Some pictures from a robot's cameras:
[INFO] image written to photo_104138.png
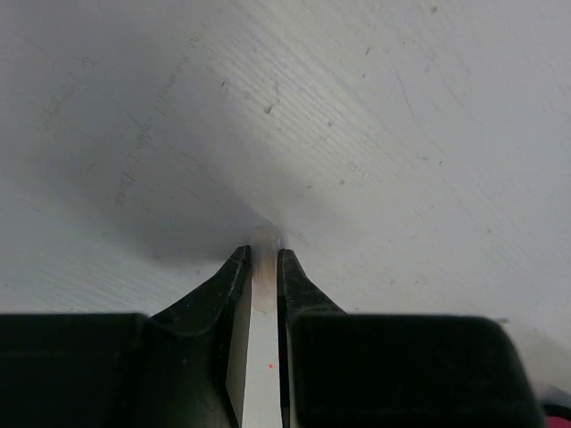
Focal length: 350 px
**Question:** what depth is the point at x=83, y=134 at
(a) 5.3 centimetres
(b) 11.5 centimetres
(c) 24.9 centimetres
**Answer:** b

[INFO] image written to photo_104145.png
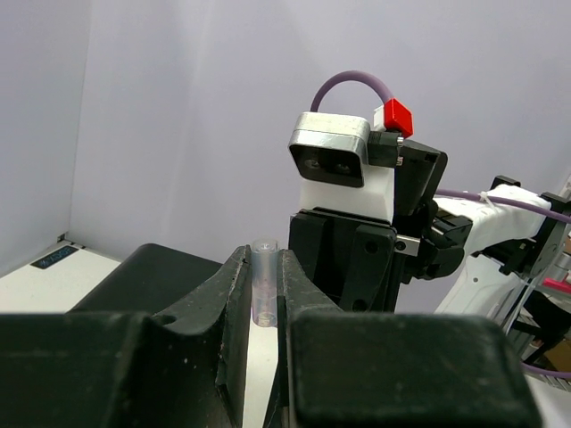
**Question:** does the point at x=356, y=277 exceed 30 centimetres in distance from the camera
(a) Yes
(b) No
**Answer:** b

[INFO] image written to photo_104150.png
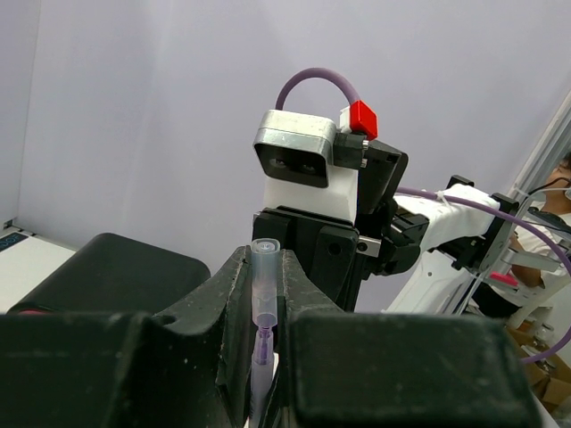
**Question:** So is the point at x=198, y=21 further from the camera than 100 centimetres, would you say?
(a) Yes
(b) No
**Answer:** b

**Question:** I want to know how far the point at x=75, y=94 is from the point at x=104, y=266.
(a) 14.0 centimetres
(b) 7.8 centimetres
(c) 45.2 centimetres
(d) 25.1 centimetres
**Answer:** c

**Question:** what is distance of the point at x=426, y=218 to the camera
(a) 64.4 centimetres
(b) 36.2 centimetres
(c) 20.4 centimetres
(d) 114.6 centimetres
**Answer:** b

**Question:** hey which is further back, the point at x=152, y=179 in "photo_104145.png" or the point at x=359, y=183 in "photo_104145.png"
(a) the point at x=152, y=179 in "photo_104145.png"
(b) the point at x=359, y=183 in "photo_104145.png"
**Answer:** a

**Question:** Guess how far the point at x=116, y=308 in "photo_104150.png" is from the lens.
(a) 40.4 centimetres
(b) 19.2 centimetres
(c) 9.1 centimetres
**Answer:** a

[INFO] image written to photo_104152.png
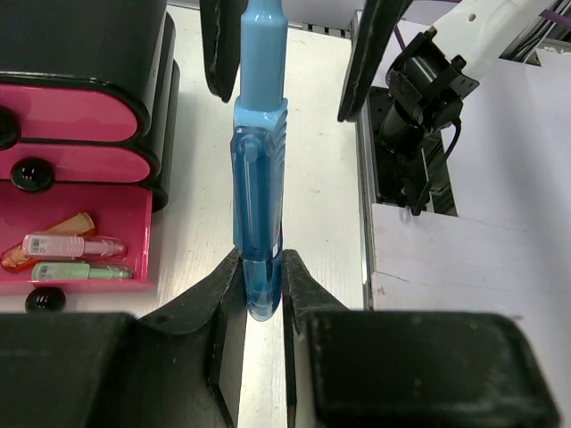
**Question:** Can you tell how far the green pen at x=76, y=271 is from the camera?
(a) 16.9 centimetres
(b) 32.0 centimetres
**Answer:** b

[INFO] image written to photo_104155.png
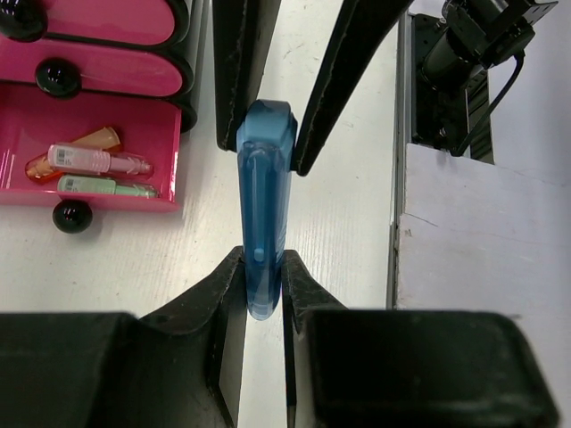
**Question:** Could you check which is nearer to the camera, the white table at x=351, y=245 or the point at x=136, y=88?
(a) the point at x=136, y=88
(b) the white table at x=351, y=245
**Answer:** a

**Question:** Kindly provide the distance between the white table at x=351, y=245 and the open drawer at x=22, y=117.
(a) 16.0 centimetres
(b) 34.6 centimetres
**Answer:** b

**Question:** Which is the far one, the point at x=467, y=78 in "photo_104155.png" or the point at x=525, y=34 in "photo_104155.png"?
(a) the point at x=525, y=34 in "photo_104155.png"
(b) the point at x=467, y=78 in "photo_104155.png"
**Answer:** b

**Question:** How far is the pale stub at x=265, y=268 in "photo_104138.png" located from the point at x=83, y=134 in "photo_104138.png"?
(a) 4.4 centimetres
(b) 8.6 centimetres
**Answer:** b

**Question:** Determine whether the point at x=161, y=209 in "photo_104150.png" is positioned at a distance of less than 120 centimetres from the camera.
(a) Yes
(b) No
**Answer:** a

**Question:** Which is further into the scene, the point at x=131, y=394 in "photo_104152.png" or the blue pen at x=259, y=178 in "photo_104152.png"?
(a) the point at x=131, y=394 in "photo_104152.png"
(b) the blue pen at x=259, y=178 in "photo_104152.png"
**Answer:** b

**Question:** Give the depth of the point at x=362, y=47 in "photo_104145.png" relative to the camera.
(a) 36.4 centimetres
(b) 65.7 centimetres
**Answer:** b

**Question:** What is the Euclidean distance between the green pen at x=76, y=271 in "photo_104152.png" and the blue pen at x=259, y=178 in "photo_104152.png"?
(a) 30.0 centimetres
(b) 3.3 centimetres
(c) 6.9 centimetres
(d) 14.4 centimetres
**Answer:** a

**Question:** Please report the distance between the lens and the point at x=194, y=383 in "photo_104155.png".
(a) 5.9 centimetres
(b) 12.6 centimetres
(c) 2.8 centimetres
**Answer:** a

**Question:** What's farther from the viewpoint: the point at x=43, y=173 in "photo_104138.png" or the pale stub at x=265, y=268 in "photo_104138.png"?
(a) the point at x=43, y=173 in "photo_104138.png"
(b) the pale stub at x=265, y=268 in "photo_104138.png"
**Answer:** b

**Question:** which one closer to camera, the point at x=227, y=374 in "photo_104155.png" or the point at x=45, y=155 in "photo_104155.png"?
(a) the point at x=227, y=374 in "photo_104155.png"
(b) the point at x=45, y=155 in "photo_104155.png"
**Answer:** a

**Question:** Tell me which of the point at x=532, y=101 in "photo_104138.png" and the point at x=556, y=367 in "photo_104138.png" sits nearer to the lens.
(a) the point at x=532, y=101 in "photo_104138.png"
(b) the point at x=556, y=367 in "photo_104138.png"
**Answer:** a

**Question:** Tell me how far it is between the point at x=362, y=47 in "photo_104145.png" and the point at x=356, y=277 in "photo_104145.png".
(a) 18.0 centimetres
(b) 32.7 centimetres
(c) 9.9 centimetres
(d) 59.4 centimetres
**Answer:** d

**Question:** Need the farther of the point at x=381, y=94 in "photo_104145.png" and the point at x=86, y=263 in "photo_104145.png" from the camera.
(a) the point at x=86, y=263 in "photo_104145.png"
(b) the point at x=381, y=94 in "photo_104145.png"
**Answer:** a

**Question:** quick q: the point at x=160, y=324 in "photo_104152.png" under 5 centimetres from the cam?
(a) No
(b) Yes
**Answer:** a

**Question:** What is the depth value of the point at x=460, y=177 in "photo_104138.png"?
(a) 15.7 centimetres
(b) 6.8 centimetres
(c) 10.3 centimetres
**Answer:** a

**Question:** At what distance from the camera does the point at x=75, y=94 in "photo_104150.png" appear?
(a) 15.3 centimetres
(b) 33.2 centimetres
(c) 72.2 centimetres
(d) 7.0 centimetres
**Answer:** c

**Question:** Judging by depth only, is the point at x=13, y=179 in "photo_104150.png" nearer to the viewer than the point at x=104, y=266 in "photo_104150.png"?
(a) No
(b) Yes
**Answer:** a

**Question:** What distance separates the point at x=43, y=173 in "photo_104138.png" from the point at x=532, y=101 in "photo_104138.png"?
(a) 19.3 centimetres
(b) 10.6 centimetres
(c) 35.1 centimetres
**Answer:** a

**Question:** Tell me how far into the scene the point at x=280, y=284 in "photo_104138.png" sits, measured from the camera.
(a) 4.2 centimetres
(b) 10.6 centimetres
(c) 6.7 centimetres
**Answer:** b

